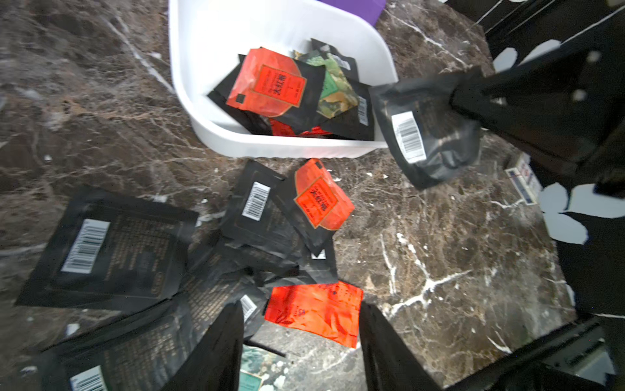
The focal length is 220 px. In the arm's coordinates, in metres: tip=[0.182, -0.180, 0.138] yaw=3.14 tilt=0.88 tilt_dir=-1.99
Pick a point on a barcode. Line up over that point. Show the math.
Barcode: pixel (90, 239)
Where the gripper would land: (247, 288)
Offset right in the picture ≈ -0.120 m
Offset up in the picture ≈ 0.036 m
Picture right, in the arm's axes = (cos(yaw), sin(yaw)) = (cos(3.14), sin(3.14)) = (-1.000, 0.002)
Picture up, in the arm's axes = (-sin(yaw), cos(yaw)) = (-0.002, -1.000)
Move = offset right × picture right + offset up × picture up = -0.120 × (-1.000, 0.002) + 0.036 × (-0.002, -1.000) = (0.120, -0.036) m
Target = tip + move = (0.182, -0.180) + (0.120, -0.036) = (0.302, -0.216) m
Distance to move = √(0.120² + (-0.036)²) = 0.125 m
Lined up before the move (within 0.02 m)? 0.125 ≥ 0.02, so no
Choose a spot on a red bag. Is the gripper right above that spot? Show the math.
Red bag: pixel (320, 310)
Where the gripper would land: (247, 288)
Offset right in the picture ≈ 0.068 m
Offset up in the picture ≈ -0.021 m
Picture right, in the arm's axes = (cos(yaw), sin(yaw)) = (cos(3.14), sin(3.14)) = (-1.000, 0.002)
Picture up, in the arm's axes = (-sin(yaw), cos(yaw)) = (-0.002, -1.000)
Move = offset right × picture right + offset up × picture up = 0.068 × (-1.000, 0.002) + (-0.021) × (-0.002, -1.000) = (-0.068, 0.021) m
Target = tip + move = (0.182, -0.180) + (-0.068, 0.021) = (0.114, -0.159) m
Distance to move = √((-0.068)² + 0.021²) = 0.071 m
Lined up (within 0.02 m)? 0.071 ≥ 0.02, so no
